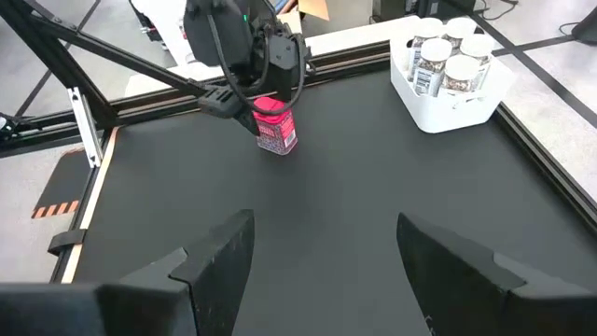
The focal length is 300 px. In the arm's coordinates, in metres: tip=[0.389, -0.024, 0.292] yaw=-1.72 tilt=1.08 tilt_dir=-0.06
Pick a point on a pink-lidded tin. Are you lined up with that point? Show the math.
Pink-lidded tin: pixel (276, 140)
Going straight down, the gripper lands: below the image
Gap right in the image ≈ -0.095 m
Gap up in the image ≈ 0.311 m
Image right, in the arm's axes = (cos(yaw), sin(yaw)) = (cos(-1.72), sin(-1.72)) = (-0.149, -0.989)
Image up, in the arm's axes = (-sin(yaw), cos(yaw)) = (0.989, -0.149)
Move = gap right · image right + gap up · image up = -0.095 · (-0.149, -0.989) + 0.311 · (0.989, -0.149) = (0.322, 0.048) m
Target = tip + move = (0.389, -0.024) + (0.322, 0.048) = (0.711, 0.024) m
Distance to move = √(0.322² + 0.048²) = 0.326 m
Lined up (within 0.02 m)? 0.326 ≥ 0.02, so no
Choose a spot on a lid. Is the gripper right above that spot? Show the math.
Lid: pixel (461, 64)
Going straight down, the gripper lands: below the image
Gap right in the image ≈ 0.202 m
Gap up in the image ≈ 0.354 m
Image right, in the arm's axes = (cos(yaw), sin(yaw)) = (cos(-1.72), sin(-1.72)) = (-0.149, -0.989)
Image up, in the arm's axes = (-sin(yaw), cos(yaw)) = (0.989, -0.149)
Move = gap right · image right + gap up · image up = 0.202 · (-0.149, -0.989) + 0.354 · (0.989, -0.149) = (0.320, -0.253) m
Target = tip + move = (0.389, -0.024) + (0.320, -0.253) = (0.709, -0.277) m
Distance to move = √(0.320² + (-0.253)²) = 0.408 m
Lined up (within 0.02 m)? 0.408 ≥ 0.02, so no
